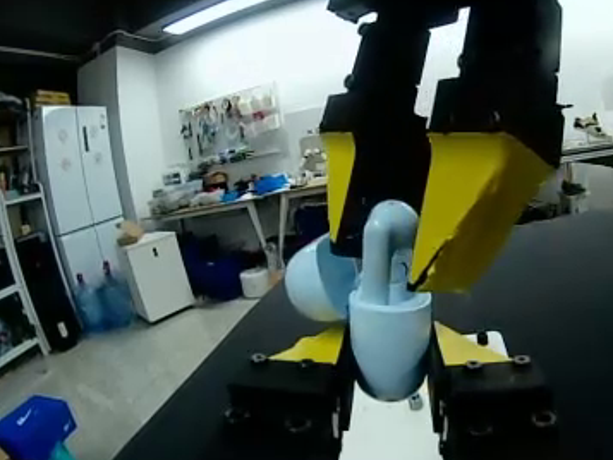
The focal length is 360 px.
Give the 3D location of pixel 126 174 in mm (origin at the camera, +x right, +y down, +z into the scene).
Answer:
(-1823, -484, 3266)

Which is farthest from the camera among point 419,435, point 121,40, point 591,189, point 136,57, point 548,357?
point 136,57

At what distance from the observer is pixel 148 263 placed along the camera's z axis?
257.9 centimetres

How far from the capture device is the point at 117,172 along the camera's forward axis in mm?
3304

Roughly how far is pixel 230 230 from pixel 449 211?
339.8cm

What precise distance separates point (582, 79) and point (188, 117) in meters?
3.839

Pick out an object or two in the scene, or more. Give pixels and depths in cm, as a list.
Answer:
- light-blue earbud case (388,340): 8.8 cm

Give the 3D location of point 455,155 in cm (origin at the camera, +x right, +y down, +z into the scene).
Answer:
(3.0, -1.5, 6.7)

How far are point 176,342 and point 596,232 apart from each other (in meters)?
2.384

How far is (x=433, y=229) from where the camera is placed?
7.1cm

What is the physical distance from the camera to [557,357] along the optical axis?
24.8 centimetres

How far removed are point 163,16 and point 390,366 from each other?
3.866 meters

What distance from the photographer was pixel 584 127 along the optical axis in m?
1.823

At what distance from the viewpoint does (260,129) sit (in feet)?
10.769

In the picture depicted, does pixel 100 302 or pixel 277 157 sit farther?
pixel 277 157

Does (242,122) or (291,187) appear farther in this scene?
(242,122)

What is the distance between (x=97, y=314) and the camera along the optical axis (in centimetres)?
264.2

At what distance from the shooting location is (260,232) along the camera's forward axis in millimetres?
3016
